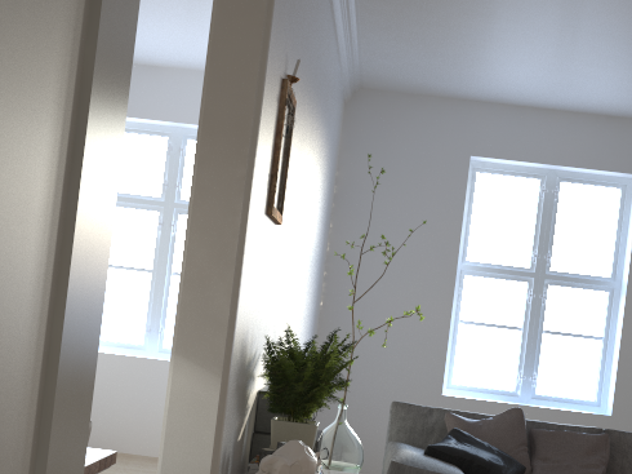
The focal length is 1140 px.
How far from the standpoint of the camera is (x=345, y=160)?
8.23m

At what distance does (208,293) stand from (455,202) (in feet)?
16.6

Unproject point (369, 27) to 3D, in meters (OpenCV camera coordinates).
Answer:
(0.30, -1.18, 6.58)

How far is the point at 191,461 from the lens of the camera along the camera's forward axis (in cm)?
327

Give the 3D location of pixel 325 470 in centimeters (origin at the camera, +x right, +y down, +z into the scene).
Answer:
(5, 110, 533)

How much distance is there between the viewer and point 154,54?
7984 millimetres

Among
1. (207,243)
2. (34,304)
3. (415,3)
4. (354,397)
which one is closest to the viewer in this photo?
(34,304)

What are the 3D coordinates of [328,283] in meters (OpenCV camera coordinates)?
(0.09, 0.33, 8.16)

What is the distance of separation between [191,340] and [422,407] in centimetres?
276

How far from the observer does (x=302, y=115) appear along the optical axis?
491 centimetres

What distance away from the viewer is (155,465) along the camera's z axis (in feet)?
25.3

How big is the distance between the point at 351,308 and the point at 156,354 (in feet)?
9.86

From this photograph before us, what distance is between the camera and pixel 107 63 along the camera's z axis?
111cm

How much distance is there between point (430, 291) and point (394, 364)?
583 mm

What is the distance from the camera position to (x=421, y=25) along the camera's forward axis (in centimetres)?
639

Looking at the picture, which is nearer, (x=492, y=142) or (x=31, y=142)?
(x=31, y=142)

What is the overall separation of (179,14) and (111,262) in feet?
7.78

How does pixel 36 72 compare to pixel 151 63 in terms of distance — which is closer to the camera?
pixel 36 72

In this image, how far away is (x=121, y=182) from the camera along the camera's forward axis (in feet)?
28.1

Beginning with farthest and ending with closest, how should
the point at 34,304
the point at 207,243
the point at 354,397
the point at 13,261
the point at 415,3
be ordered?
1. the point at 354,397
2. the point at 415,3
3. the point at 207,243
4. the point at 34,304
5. the point at 13,261

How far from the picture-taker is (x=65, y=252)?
105 cm

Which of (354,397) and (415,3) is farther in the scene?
(354,397)

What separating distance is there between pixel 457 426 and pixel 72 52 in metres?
4.83
